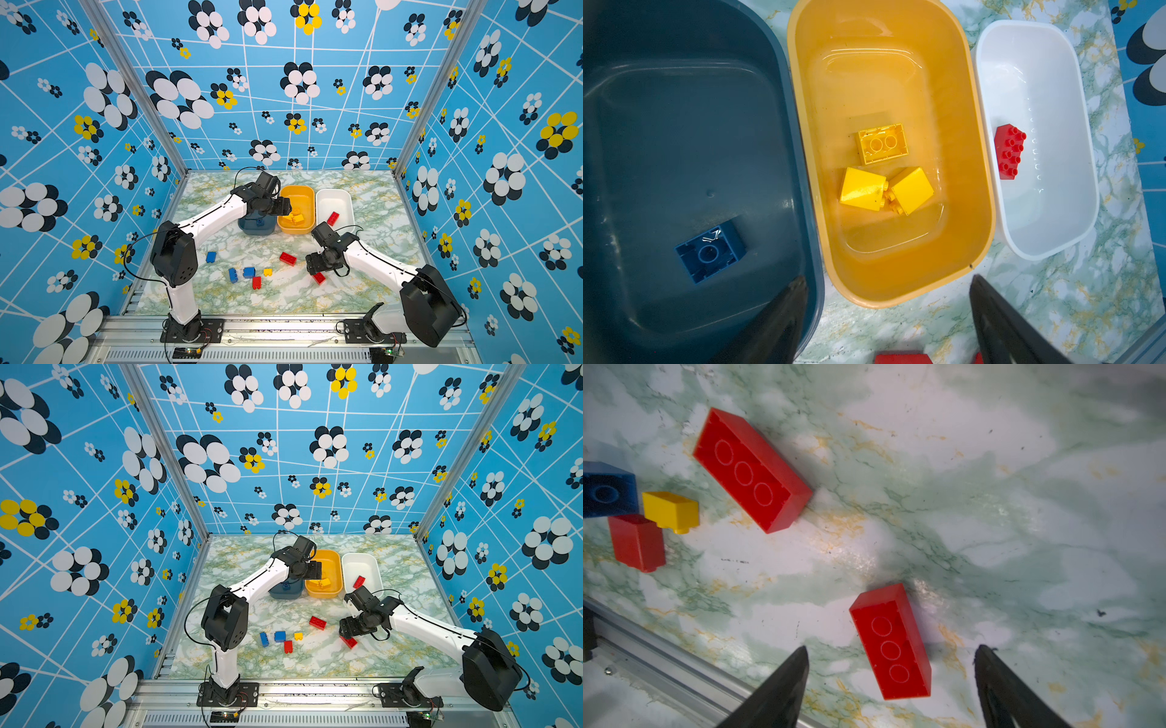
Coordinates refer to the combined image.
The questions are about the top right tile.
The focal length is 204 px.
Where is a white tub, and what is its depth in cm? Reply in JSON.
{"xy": [1039, 95], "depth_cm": 29.3}
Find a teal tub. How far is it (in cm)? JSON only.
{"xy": [678, 126], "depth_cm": 17.2}
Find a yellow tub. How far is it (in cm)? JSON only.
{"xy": [867, 78], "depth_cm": 22.9}
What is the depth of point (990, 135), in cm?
20.1
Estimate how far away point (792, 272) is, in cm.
19.5
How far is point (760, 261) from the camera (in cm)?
18.7
